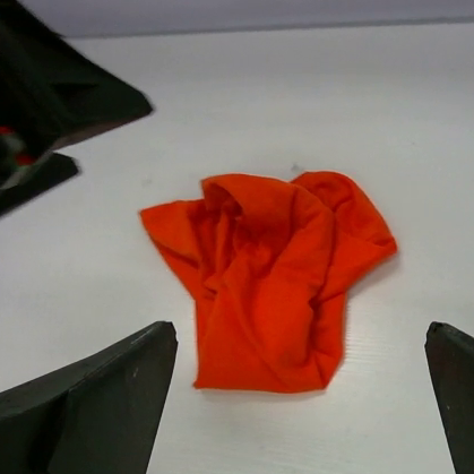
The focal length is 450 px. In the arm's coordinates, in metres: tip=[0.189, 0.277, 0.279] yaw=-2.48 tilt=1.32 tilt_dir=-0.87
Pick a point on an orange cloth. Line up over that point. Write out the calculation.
Orange cloth: pixel (268, 253)
Going straight down, the gripper lands at: (354, 431)
Gap right in the picture ≈ -0.076 m
Gap up in the picture ≈ 0.167 m
Picture right, in the arm's axes = (cos(yaw), sin(yaw)) = (cos(-2.48), sin(-2.48)) = (-0.789, -0.614)
Picture up, in the arm's axes = (-sin(yaw), cos(yaw)) = (0.614, -0.789)
Move = gap right × picture right + gap up × picture up = -0.076 × (-0.789, -0.614) + 0.167 × (0.614, -0.789) = (0.163, -0.085) m
New position = tip + move = (0.189, 0.277) + (0.163, -0.085) = (0.352, 0.192) m
Length of the move = √(0.163² + (-0.085)²) = 0.184 m
Lined up before the move (within 0.02 m)? 0.184 ≥ 0.02, so no
